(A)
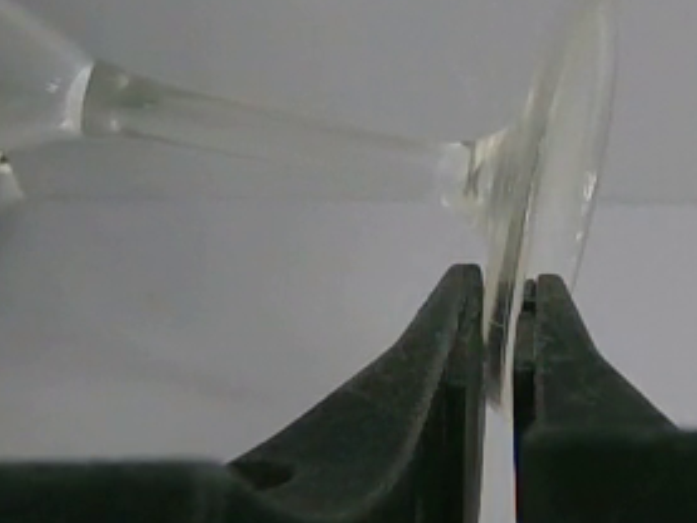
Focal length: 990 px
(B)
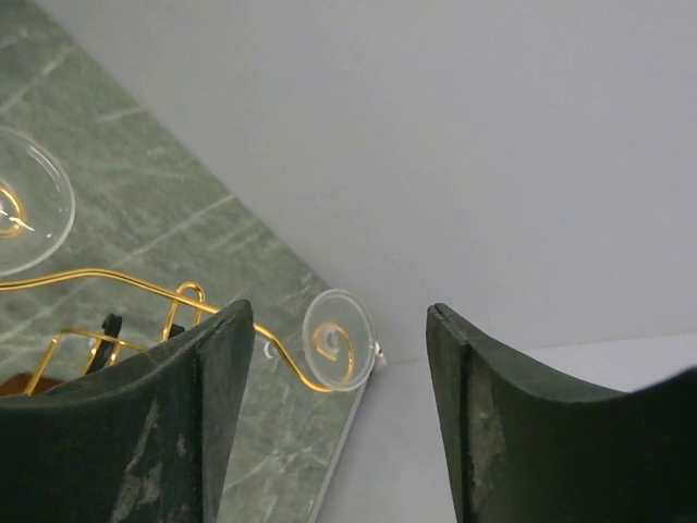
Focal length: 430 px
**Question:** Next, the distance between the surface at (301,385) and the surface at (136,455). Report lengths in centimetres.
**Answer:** In the real scene, the surface at (301,385) and the surface at (136,455) are separated by 53.6 cm, point to point.

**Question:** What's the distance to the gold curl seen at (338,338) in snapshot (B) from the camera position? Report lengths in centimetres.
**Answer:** The scene depth at the gold curl seen at (338,338) in snapshot (B) is 30.3 cm.

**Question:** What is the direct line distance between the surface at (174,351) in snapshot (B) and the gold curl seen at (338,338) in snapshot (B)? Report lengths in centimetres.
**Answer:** The 3D distance between the surface at (174,351) in snapshot (B) and the gold curl seen at (338,338) in snapshot (B) comes to 21.0 cm.

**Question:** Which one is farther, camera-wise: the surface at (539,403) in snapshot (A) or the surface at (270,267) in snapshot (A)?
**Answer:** Between the surface at (270,267) in snapshot (A) and the surface at (539,403) in snapshot (A), the one that lies farther from the camera is the surface at (270,267) in snapshot (A).

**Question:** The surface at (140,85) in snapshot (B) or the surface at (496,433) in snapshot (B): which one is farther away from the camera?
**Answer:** Of the surface at (140,85) in snapshot (B) and the surface at (496,433) in snapshot (B), the camera is farther from the surface at (140,85) in snapshot (B).

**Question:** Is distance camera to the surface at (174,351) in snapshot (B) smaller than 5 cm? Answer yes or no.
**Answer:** No.

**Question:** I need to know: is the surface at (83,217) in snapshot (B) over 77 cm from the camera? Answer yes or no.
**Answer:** No.

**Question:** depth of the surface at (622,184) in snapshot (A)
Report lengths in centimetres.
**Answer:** The depth of the surface at (622,184) in snapshot (A) is 47.8 cm.

